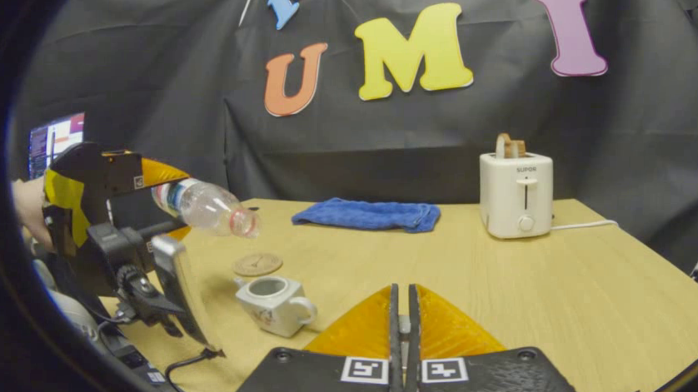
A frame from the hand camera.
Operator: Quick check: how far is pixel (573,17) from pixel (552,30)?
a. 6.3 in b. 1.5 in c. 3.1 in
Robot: c. 3.1 in
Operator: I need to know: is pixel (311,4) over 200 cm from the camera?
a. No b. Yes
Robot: a. No
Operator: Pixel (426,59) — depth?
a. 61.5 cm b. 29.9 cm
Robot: a. 61.5 cm
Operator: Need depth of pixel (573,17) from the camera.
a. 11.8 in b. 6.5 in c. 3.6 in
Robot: a. 11.8 in
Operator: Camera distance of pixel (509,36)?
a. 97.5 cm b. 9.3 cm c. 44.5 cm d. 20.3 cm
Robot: c. 44.5 cm
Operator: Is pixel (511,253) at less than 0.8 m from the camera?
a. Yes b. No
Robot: a. Yes
